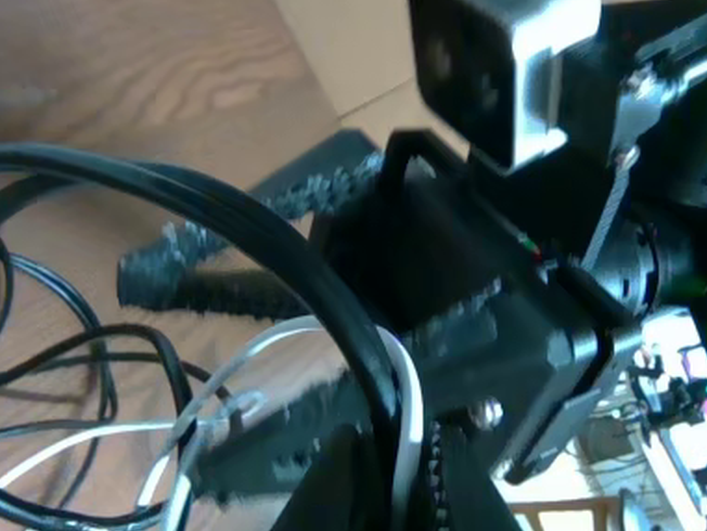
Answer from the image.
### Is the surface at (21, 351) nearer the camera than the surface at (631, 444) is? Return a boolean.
true

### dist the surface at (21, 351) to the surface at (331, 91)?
It's about 614 millimetres.

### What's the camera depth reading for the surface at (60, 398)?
385 millimetres.

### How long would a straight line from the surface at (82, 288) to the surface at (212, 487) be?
Best guess: 340 millimetres.

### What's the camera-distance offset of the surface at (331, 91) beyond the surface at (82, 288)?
455 millimetres more distance.

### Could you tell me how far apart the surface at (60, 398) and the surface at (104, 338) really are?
approx 53 millimetres

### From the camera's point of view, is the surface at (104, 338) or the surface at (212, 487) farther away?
I think the surface at (104, 338).

